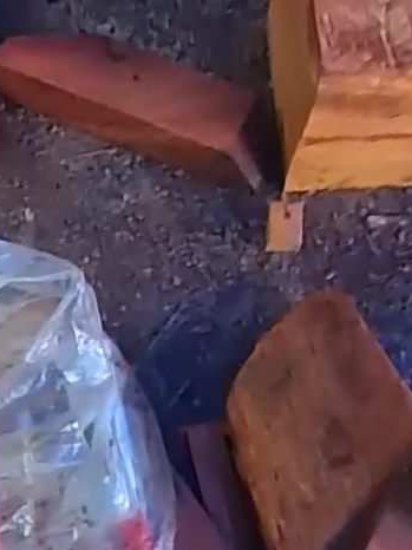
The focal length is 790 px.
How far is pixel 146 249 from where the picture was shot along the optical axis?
0.538 meters

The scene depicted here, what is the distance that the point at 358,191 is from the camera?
55.3cm

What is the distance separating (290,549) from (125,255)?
22.6 cm

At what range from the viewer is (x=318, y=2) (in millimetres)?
436

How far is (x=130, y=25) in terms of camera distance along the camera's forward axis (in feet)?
1.968

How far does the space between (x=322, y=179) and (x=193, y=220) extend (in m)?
0.092

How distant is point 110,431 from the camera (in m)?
0.413

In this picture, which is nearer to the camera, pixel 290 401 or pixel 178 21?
pixel 290 401

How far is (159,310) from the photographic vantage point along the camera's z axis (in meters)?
0.522

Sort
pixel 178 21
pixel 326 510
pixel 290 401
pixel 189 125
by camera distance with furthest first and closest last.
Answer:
pixel 178 21
pixel 189 125
pixel 290 401
pixel 326 510

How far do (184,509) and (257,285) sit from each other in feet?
0.515

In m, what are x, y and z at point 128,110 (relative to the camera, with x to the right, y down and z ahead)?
(-0.052, -0.108, 0.521)

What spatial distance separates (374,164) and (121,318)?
0.638ft

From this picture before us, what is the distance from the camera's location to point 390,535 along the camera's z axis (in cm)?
37.6

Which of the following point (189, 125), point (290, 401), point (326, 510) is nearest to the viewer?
point (326, 510)

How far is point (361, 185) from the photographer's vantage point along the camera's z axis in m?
0.550

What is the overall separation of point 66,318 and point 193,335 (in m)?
0.122

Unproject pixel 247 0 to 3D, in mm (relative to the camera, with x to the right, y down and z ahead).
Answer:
(31, -212, 619)

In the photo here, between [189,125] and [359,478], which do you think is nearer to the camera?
[359,478]

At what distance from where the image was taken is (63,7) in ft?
2.027

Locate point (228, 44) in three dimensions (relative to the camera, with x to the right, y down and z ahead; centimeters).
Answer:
(1.6, -17.3, 59.9)

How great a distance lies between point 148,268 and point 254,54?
0.614 ft

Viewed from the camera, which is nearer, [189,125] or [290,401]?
[290,401]
